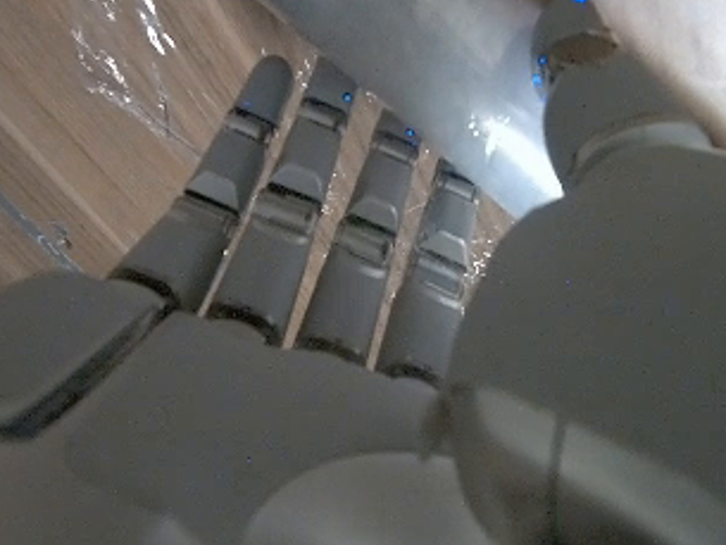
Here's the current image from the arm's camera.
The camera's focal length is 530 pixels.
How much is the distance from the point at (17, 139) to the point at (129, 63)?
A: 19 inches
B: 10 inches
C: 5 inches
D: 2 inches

C

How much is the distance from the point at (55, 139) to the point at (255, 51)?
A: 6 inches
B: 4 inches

A

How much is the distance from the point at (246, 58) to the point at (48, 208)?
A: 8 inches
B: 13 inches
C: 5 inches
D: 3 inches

A

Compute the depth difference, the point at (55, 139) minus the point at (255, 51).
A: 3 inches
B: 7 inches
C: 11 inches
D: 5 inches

A

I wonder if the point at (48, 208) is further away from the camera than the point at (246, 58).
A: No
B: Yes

B

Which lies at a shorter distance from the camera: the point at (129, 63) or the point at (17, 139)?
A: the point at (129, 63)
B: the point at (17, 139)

A

